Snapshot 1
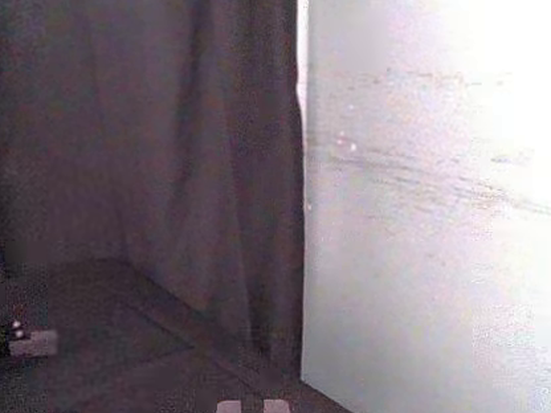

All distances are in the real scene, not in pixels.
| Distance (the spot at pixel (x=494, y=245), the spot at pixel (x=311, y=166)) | 30.3 cm |
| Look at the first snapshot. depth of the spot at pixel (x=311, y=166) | 85.6 cm |
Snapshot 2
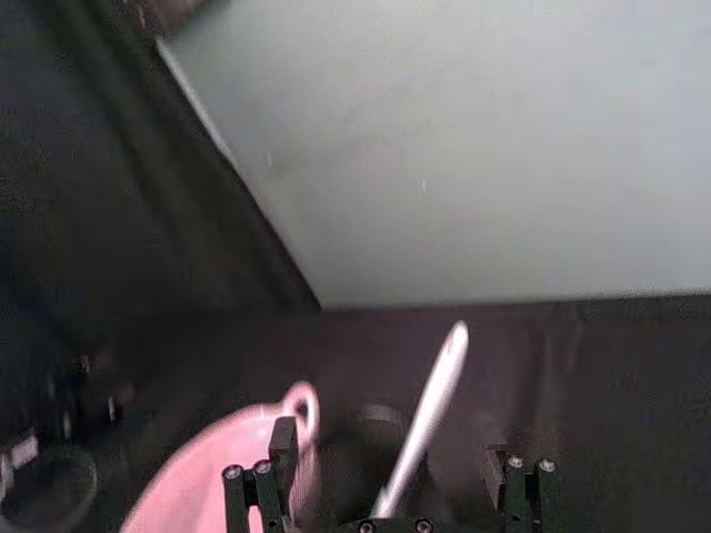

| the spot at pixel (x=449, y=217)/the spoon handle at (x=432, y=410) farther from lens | The spot at pixel (x=449, y=217) |
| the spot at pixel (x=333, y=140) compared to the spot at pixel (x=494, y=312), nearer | The spot at pixel (x=494, y=312) |
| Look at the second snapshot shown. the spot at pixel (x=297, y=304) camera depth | 107.8 cm |
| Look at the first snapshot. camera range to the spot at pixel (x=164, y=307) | 67.3 cm |
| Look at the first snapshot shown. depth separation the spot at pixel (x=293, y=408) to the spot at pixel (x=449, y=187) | 18.4 cm |
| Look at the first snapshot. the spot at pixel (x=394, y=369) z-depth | 82.2 cm |
